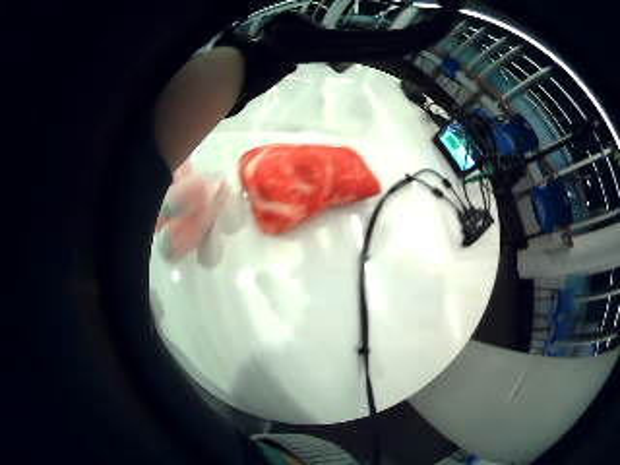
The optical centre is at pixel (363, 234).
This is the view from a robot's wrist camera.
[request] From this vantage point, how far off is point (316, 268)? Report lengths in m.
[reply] 0.172 m.
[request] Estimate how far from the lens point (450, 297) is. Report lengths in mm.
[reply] 223 mm.
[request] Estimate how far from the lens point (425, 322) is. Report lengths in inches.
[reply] 7.8 in.
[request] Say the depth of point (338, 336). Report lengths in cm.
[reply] 15.8 cm.
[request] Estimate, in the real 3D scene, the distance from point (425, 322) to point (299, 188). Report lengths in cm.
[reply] 23.3 cm.
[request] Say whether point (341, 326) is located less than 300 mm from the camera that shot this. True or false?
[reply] True.
